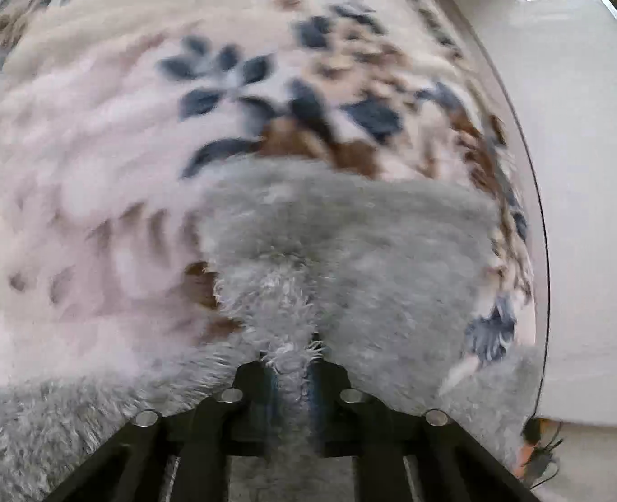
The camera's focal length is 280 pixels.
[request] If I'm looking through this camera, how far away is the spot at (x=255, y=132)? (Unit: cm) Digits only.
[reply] 12.4
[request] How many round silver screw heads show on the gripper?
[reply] Four round silver screw heads show on the gripper.
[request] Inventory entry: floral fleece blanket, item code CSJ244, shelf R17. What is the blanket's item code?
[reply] The blanket's item code is CSJ244.
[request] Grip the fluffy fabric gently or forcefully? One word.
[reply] Gently
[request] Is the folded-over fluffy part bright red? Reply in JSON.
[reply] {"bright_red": false, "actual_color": "grey"}
